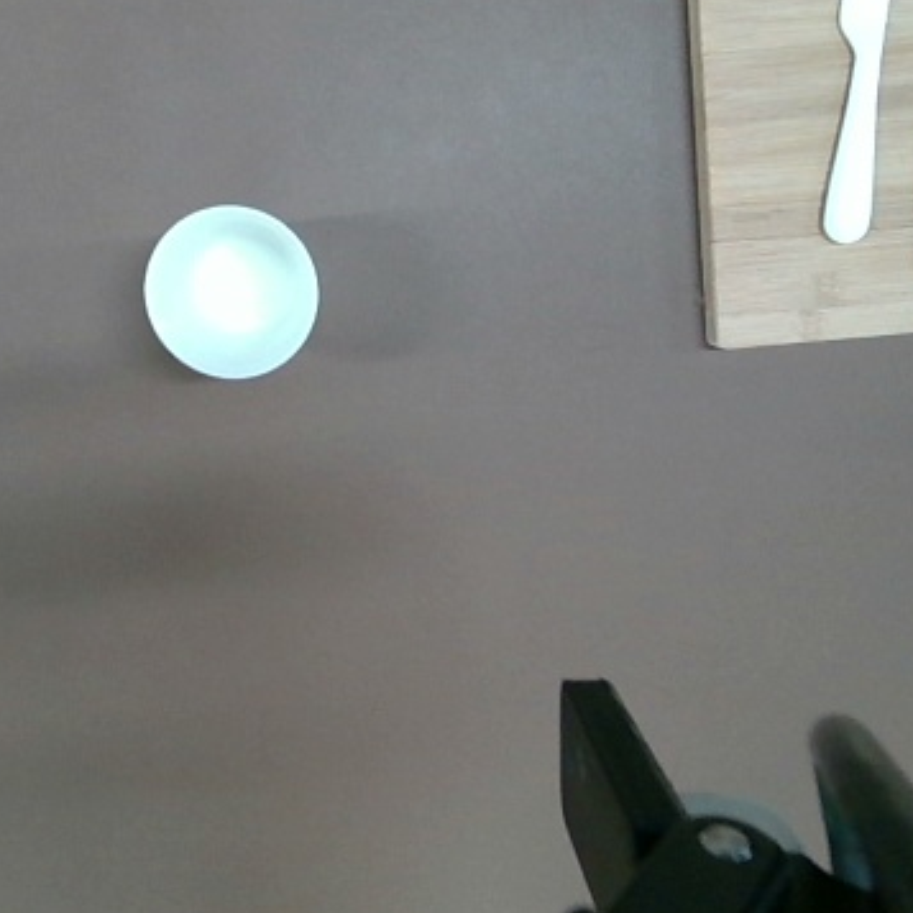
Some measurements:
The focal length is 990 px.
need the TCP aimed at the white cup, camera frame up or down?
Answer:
up
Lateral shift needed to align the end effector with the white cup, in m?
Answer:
left: 0.032
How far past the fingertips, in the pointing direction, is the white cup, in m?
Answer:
0.302
